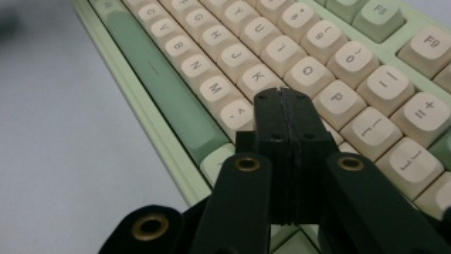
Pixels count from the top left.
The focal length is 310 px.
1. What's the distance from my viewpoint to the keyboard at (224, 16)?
0.175 m from the camera.
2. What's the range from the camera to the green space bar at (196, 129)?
The green space bar at (196, 129) sits about 0.140 m away.
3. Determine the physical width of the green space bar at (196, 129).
The green space bar at (196, 129): about 0.017 m.
